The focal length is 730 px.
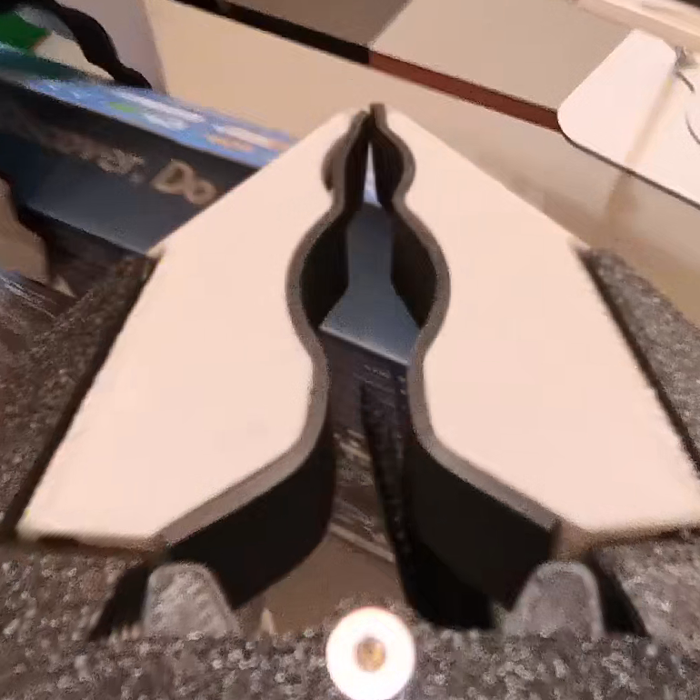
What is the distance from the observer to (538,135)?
1.608 feet

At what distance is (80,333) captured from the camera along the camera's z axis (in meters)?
0.086

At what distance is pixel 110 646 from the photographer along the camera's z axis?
5.9 cm

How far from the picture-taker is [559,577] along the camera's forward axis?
0.064 m

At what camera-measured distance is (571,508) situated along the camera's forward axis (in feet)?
0.226

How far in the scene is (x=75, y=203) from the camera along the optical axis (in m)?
0.213

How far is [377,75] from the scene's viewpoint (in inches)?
21.17

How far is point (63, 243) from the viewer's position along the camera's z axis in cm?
22.3

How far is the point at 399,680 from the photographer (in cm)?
5.7

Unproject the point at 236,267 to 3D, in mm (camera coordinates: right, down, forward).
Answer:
(-14, -12, 93)
